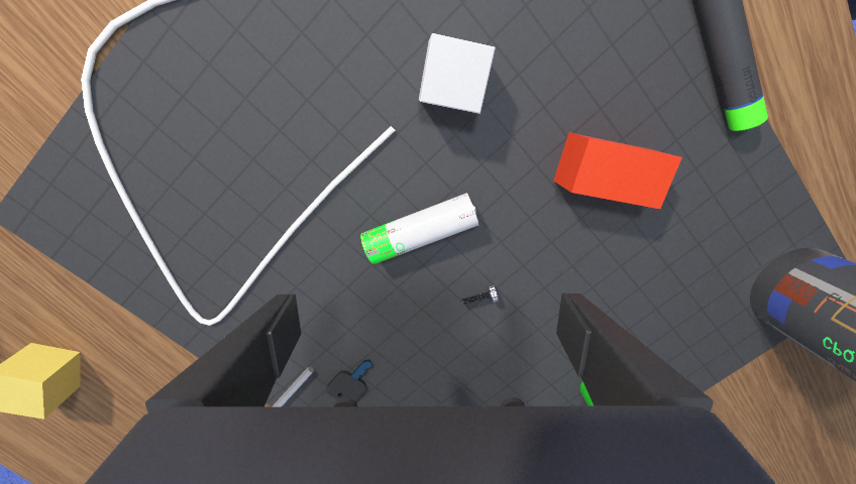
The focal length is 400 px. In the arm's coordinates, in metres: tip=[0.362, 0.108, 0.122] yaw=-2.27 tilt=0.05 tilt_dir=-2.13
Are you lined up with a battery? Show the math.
Battery: at (420, 229)
Going straight down, the gripper lands at: (420, 227)
Offset right in the image ≈ 0.000 m
Offset up in the image ≈ -0.001 m
Image right, in the arm's axes = (cos(yaw), sin(yaw)) = (cos(-2.27), sin(-2.27)) = (-0.644, -0.765)
Image up, in the arm's axes = (-sin(yaw), cos(yaw)) = (0.765, -0.644)
Move = offset right × image right + offset up × image up = 0.000 × (-0.644, -0.765) + (-0.001) × (0.765, -0.644) = (-0.001, 0.001) m
New position = tip + move = (0.362, 0.108) + (-0.001, 0.001) = (0.361, 0.109) m
Length of the move = √((-0.001)² + 0.001²) = 0.001 m
Lined up (within 0.02 m)? 0.001 < 0.02, so yes
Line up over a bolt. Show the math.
Bolt: at (483, 295)
Going straight down, the gripper lands at: (420, 227)
Offset right in the image ≈ 0.041 m
Offset up in the image ≈ -0.054 m
Image right, in the arm's axes = (cos(yaw), sin(yaw)) = (cos(-2.27), sin(-2.27)) = (-0.644, -0.765)
Image up, in the arm's axes = (-sin(yaw), cos(yaw)) = (0.765, -0.644)
Move = offset right × image right + offset up × image up = 0.041 × (-0.644, -0.765) + (-0.054) × (0.765, -0.644) = (-0.068, 0.003) m
New position = tip + move = (0.362, 0.108) + (-0.068, 0.003) = (0.294, 0.111) m
Length of the move = √((-0.068)² + 0.003²) = 0.068 m
Lined up to begin with (within 0.02 m)? 0.068 ≥ 0.02, so no
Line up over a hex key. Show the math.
Hex key: at (294, 387)
Going straight down, the gripper lands at: (420, 227)
Offset right in the image ≈ -0.094 m
Offset up in the image ≈ -0.127 m
Image right, in the arm's axes = (cos(yaw), sin(yaw)) = (cos(-2.27), sin(-2.27)) = (-0.644, -0.765)
Image up, in the arm's axes = (-sin(yaw), cos(yaw)) = (0.765, -0.644)
Move = offset right × image right + offset up × image up = -0.094 × (-0.644, -0.765) + (-0.127) × (0.765, -0.644) = (-0.037, 0.154) m
New position = tip + move = (0.362, 0.108) + (-0.037, 0.154) = (0.325, 0.262) m
Length of the move = √((-0.037)² + 0.154²) = 0.158 m
Lined up to begin with (within 0.02 m)? 0.158 ≥ 0.02, so no
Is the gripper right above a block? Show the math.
Block: at (455, 73)
Going straight down, the gripper lands at: (420, 227)
Offset right in the image ≈ 0.017 m
Offset up in the image ≈ 0.084 m
Image right, in the arm's axes = (cos(yaw), sin(yaw)) = (cos(-2.27), sin(-2.27)) = (-0.644, -0.765)
Image up, in the arm's axes = (-sin(yaw), cos(yaw)) = (0.765, -0.644)
Move = offset right × image right + offset up × image up = 0.017 × (-0.644, -0.765) + 0.084 × (0.765, -0.644) = (0.053, -0.067) m
New position = tip + move = (0.362, 0.108) + (0.053, -0.067) = (0.415, 0.041) m
Length of the move = √(0.053² + (-0.067)²) = 0.085 m
Lined up (within 0.02 m)? 0.085 ≥ 0.02, so no
